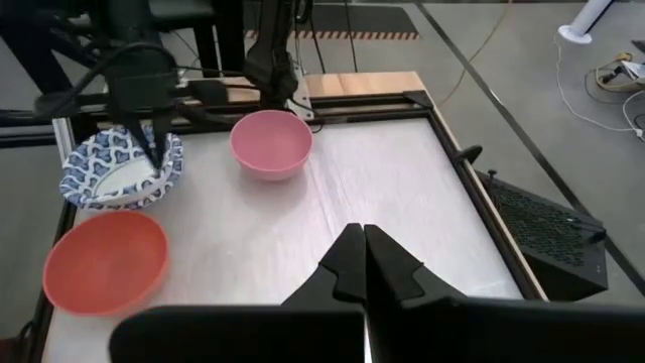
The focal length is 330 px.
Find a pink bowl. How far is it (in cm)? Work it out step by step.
Pixel: (272, 137)
Edge pixels: (231, 145), (311, 145)
Apparent size = 311 - 231 = 80 px
Real size ≈ 15.2 cm
Depth = focal length · real size / apparent size = 330 · 15.2 / 80 = 62.7 cm
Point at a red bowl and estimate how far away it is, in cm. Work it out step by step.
Pixel: (106, 265)
Edge pixels: (104, 314), (107, 213)
Apparent size = √((107 - 104)² + (314 - 213)²) = 101 px
Real size ≈ 14.2 cm
Depth = focal length · real size / apparent size = 330 · 14.2 / 101 = 46.4 cm
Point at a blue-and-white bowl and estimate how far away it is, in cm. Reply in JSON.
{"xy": [111, 180], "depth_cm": 56.3}
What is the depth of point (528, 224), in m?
1.032
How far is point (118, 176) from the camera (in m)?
0.571
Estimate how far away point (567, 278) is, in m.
0.957
